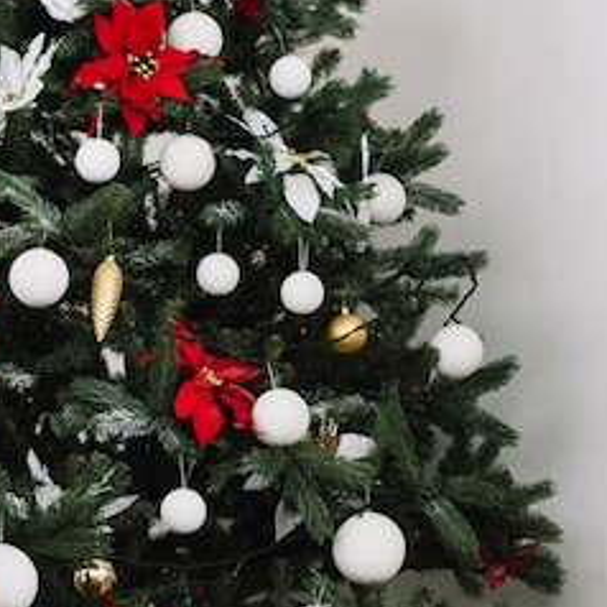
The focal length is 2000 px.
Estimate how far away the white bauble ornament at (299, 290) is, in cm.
287.5
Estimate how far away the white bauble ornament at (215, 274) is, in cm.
284.8
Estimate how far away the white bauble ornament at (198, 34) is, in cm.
288.7
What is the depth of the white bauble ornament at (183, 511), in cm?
279.3
